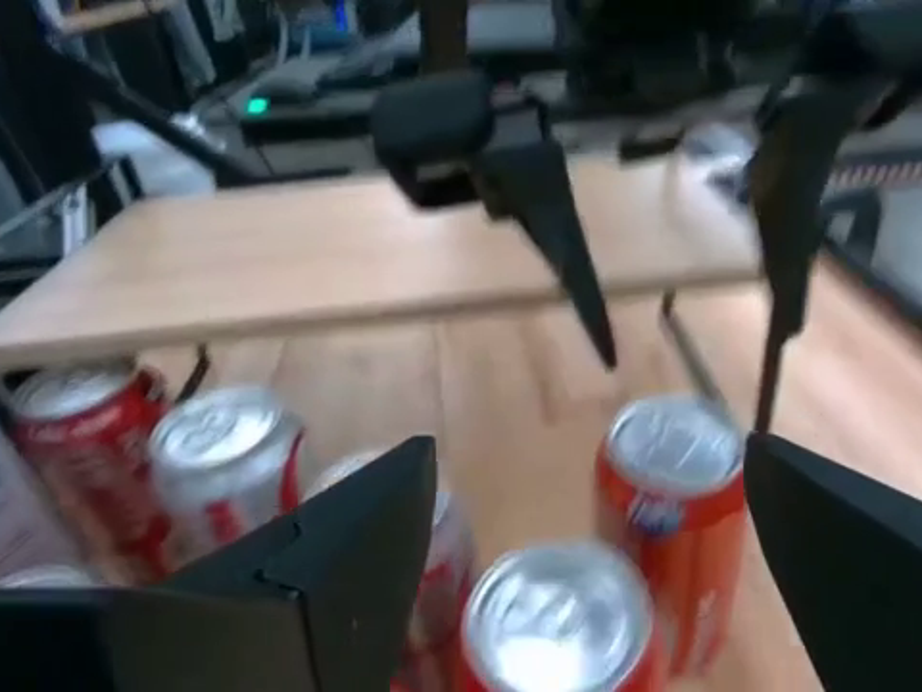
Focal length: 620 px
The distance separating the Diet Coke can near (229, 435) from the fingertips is 21.3 centimeters.
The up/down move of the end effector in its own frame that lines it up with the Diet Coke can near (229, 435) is 7.3 centimeters down.
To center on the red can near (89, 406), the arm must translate left.
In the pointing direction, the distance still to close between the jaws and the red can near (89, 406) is 16.3 centimeters.
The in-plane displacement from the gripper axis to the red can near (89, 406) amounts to 22.1 centimeters left and 7.1 centimeters down.
